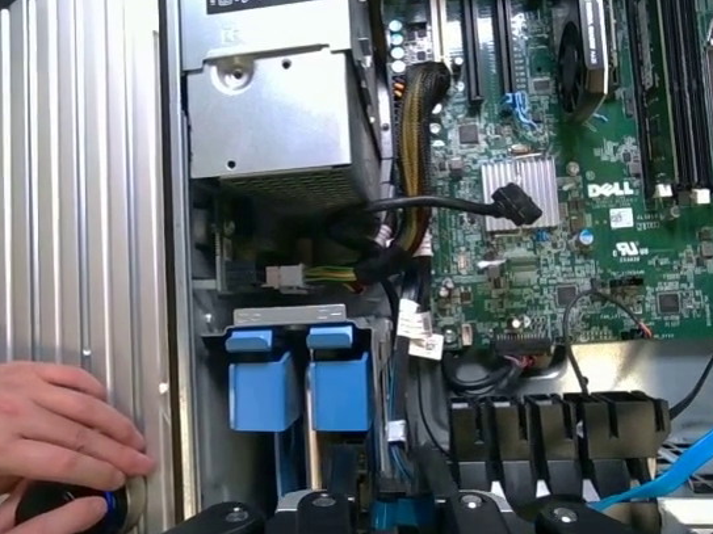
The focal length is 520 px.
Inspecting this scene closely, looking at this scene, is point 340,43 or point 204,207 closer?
point 340,43

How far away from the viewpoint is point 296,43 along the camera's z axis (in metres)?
0.19

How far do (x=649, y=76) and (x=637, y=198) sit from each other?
2.79 inches

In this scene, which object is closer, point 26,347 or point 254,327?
point 254,327

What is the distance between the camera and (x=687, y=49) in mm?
310

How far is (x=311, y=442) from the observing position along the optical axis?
0.20 metres

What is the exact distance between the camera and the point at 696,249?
31.0 cm

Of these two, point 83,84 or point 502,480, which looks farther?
point 83,84

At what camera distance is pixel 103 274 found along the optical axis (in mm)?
382

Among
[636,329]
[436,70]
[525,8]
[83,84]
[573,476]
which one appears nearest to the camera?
[573,476]

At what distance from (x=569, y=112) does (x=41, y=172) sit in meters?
0.38

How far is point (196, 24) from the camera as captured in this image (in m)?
0.20

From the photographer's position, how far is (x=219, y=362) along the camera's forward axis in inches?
8.42

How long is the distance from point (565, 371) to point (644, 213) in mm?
109

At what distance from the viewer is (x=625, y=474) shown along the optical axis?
0.24 metres

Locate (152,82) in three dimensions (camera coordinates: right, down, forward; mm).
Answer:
(-154, -140, 386)

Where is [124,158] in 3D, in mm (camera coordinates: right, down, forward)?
(-176, -82, 386)

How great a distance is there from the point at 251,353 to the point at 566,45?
23.7 centimetres

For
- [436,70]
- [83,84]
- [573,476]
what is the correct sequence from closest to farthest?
[573,476] < [436,70] < [83,84]

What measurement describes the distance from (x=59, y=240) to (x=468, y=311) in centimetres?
30.7

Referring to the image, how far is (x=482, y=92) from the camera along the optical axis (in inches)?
12.72

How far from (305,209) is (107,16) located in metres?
0.27

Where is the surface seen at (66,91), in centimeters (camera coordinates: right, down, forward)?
(-22.6, -13.7, 39.5)
